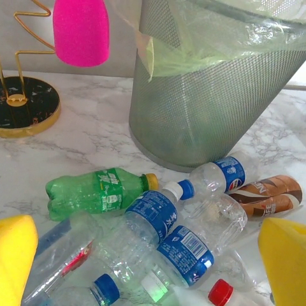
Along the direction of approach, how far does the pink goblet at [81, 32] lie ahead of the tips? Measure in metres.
0.297 m
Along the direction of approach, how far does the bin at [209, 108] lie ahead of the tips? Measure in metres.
0.252 m
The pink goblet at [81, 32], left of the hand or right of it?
Left
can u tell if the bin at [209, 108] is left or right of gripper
Right
